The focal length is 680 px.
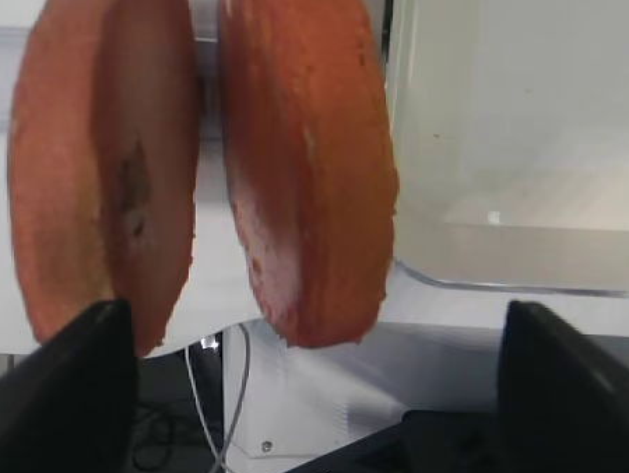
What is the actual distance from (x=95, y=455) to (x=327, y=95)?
0.069 m

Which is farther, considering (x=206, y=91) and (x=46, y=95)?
(x=206, y=91)

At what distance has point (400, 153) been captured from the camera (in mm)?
221

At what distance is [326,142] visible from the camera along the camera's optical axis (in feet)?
0.395

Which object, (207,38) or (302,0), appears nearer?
(302,0)

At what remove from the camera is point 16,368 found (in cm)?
9.5

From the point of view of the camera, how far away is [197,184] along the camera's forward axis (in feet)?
0.752

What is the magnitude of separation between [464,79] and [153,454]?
1295 millimetres

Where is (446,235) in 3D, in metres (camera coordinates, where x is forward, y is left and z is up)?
(0.230, -0.044, 0.000)

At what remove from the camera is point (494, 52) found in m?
0.203

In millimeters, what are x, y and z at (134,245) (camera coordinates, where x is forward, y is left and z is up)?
(142, 37, -2)

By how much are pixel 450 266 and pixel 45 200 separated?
0.136 meters

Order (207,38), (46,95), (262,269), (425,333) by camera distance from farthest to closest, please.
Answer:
(425,333)
(207,38)
(262,269)
(46,95)

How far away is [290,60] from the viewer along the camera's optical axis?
124 mm

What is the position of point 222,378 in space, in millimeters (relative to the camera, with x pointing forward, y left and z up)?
(590, 77, -118)

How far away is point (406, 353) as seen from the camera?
0.542 m

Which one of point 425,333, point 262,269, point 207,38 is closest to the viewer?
point 262,269

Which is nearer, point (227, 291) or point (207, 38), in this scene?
point (207, 38)

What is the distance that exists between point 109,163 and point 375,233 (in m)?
0.051

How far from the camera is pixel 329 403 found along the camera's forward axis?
578mm

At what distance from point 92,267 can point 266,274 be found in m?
0.053

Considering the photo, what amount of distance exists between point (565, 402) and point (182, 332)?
0.621 feet

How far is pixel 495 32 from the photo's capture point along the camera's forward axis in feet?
0.657
